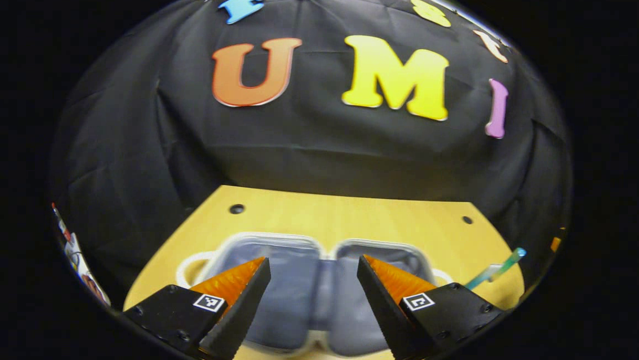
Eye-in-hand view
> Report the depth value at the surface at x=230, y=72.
40.7 cm
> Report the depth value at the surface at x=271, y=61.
39.7 cm
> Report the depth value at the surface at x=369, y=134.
48.3 cm
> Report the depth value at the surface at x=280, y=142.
51.1 cm
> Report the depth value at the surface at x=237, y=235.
29.1 cm
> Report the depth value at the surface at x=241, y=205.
49.5 cm
